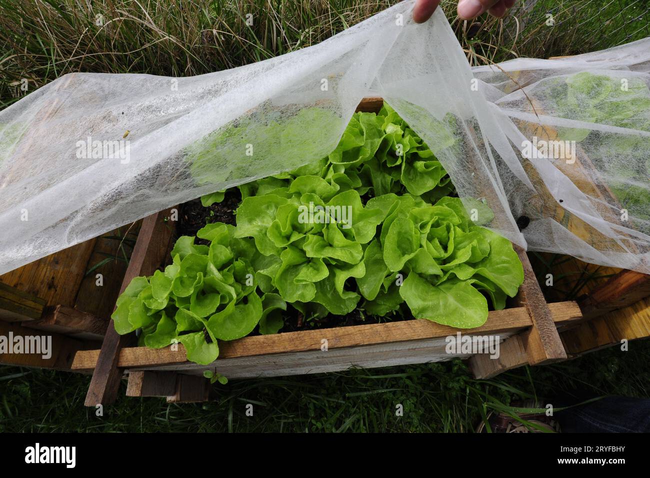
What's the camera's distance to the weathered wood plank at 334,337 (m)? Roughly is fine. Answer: 0.82
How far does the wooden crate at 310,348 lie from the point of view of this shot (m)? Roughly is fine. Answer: 0.82
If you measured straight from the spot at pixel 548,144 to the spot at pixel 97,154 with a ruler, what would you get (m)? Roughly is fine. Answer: 0.75
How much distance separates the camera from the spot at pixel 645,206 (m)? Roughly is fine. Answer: 0.84
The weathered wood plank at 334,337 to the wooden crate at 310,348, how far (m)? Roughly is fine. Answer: 0.04
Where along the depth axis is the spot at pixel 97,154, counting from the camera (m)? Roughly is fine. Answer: 0.79
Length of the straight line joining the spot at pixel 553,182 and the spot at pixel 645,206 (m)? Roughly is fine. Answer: 0.16
